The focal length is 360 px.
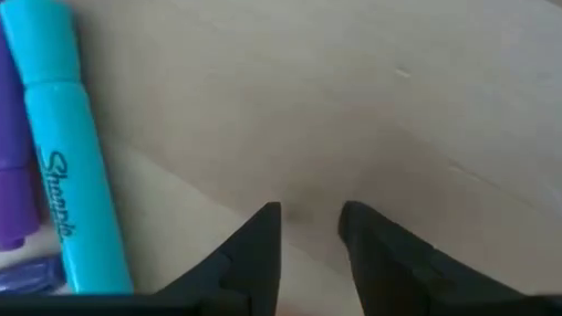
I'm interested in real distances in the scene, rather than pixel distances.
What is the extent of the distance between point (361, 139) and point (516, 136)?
0.04 m

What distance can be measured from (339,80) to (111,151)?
71 mm

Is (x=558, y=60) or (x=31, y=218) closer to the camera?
(x=558, y=60)

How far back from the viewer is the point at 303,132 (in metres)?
0.10

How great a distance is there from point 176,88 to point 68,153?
36 mm

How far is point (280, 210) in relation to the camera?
96 millimetres

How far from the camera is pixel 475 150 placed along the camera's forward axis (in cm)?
9.1

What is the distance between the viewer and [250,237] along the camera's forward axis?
0.256 ft

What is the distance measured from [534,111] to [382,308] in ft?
0.20

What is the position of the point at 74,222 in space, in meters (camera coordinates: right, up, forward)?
(-0.060, -0.019, 0.106)

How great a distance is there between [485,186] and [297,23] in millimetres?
65

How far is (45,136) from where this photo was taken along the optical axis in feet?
0.34

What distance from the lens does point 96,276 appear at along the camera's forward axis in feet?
0.35

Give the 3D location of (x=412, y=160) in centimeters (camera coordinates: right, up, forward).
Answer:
(3.5, -0.1, 9.4)

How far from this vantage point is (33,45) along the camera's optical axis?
0.10m

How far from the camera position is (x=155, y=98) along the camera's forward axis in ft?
0.34

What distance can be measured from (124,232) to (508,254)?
112 mm

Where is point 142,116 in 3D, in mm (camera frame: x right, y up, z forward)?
(-40, 12, 106)

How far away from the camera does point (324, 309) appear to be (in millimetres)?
106

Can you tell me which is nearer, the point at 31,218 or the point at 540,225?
the point at 540,225
